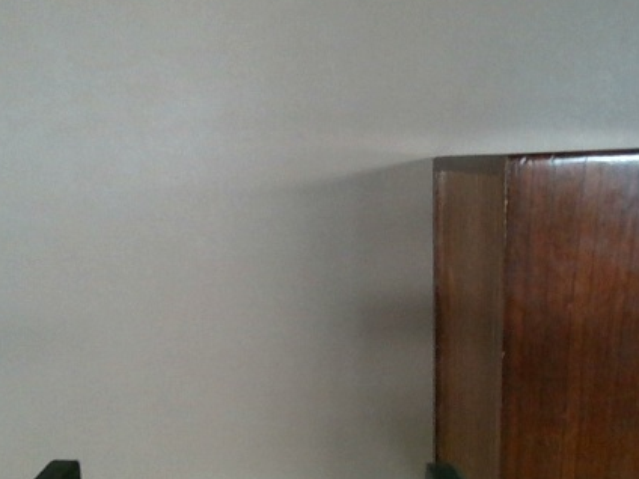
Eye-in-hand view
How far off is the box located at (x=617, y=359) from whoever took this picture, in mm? 340 mm
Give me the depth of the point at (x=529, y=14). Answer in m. 0.520 m
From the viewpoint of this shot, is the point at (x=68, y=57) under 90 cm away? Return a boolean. true
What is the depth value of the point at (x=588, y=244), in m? 0.332 m
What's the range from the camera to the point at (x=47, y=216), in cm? 54.6 cm
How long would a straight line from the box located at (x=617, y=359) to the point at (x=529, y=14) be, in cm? 31.8 cm
